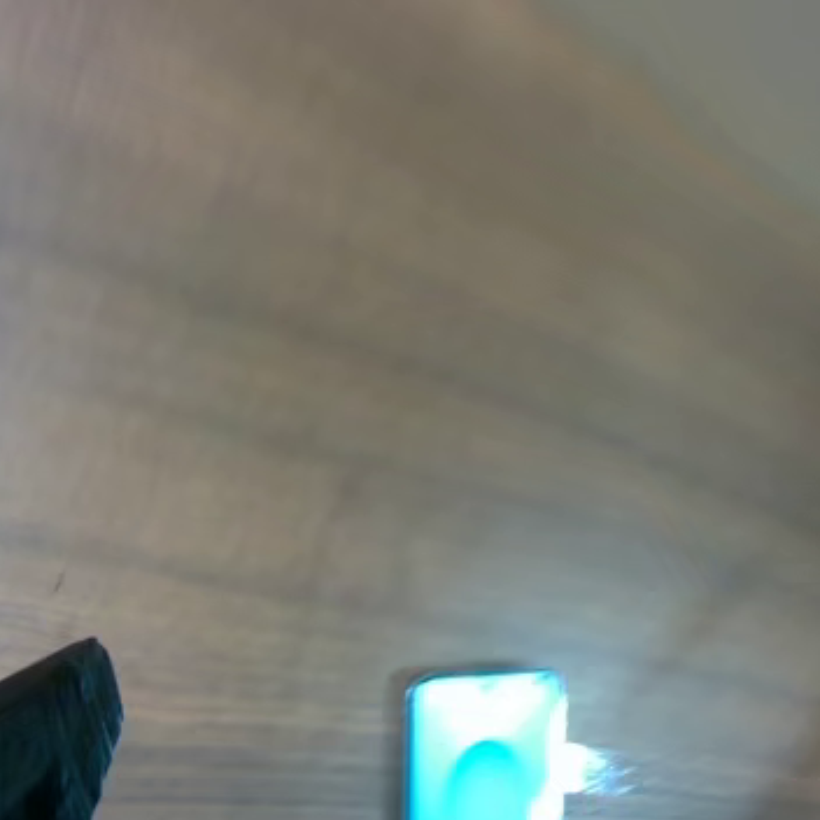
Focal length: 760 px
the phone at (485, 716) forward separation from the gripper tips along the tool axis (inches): 5.8
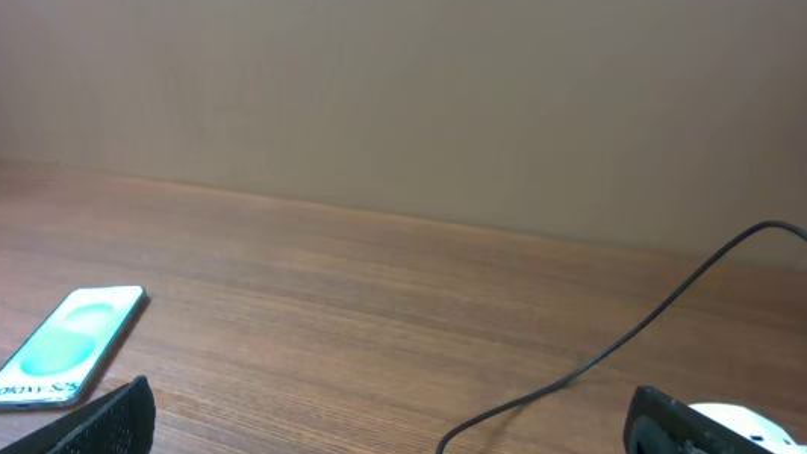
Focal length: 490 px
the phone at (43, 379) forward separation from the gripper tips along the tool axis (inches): 7.8
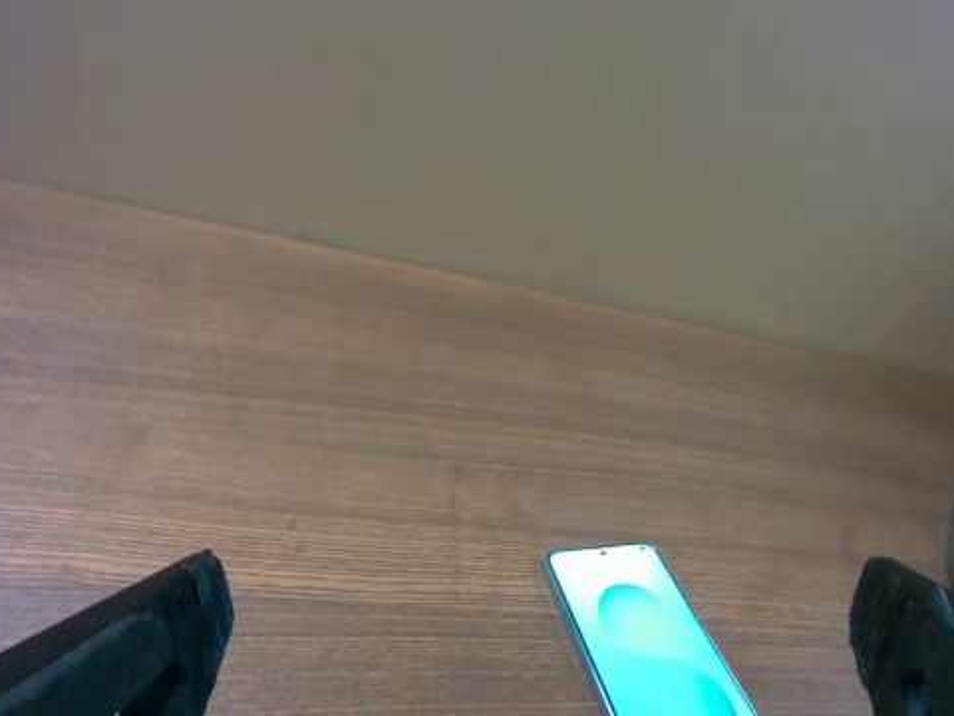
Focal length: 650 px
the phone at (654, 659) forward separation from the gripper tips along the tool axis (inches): 5.5
